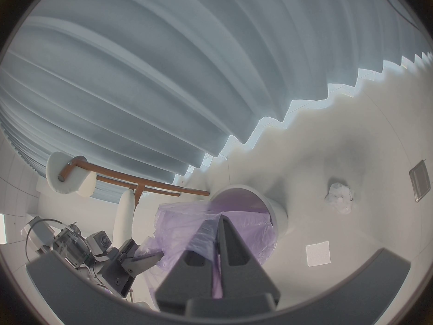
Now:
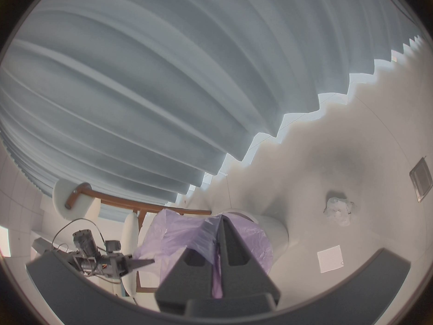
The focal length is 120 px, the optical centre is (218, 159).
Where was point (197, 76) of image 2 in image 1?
[209, 49]
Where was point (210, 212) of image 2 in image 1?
[208, 193]
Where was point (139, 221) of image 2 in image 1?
[135, 197]
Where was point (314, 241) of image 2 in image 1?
[313, 227]
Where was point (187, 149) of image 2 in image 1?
[191, 126]
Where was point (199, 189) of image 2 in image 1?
[198, 171]
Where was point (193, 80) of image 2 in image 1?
[205, 53]
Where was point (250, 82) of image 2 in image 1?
[263, 62]
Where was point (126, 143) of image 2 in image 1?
[127, 116]
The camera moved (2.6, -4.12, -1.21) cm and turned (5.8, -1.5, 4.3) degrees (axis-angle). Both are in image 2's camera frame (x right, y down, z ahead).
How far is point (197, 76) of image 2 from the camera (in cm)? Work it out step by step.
Match in image 1: (209, 49)
Lens distortion: too large to triangulate
Depth ≈ 35.2 cm
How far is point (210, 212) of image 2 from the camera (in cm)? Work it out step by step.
Match in image 1: (208, 193)
Lens distortion: small
With the camera's turn undone = (208, 193) rotated by (-5.8, 1.5, -4.3) degrees = (214, 207)
Shift in y = 207 − 212 = -5 px, too small to triangulate
Depth ≈ 69.7 cm
